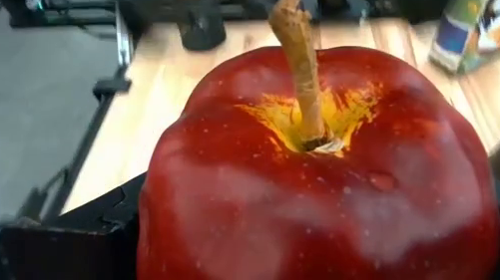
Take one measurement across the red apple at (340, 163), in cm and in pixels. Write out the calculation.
Physical size ≈ 6.8 cm
Edges: (150, 163), (487, 163)
Size in pixels = 487 - 150 = 337 px
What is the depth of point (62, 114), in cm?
161.3
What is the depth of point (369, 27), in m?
0.595
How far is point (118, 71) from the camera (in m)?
0.551
